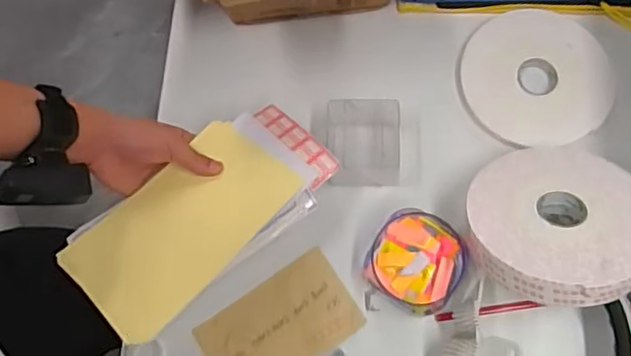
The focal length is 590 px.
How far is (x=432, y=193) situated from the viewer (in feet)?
2.188

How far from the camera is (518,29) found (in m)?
0.707

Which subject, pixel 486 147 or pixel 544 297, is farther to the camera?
pixel 486 147

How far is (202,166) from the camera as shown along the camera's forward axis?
0.603 meters

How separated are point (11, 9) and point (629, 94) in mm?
1515

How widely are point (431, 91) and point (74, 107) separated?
0.395 meters

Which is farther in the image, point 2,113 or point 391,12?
point 391,12

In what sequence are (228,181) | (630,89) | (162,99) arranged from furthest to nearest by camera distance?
(162,99)
(630,89)
(228,181)

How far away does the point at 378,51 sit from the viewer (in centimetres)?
73.8

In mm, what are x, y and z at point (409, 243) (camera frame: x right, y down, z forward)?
(103, 72, 644)

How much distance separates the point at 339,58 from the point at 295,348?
0.353m

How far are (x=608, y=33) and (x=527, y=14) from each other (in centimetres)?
9.9

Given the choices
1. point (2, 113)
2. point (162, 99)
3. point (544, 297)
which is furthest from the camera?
point (162, 99)

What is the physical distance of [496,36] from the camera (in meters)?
0.710

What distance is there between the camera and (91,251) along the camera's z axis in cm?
58.5

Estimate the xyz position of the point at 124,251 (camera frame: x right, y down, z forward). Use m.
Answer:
(-0.181, 0.069, 0.583)

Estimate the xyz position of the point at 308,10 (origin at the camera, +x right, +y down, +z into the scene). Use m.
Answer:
(-0.008, -0.208, 0.730)

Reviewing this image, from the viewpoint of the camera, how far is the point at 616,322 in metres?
0.575

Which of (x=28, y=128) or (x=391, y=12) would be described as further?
(x=391, y=12)

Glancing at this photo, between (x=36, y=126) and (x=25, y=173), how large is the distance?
1.59 inches

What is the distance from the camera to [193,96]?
753 millimetres

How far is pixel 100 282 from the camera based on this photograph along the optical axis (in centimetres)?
57.5

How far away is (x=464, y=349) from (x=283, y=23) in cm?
44.8
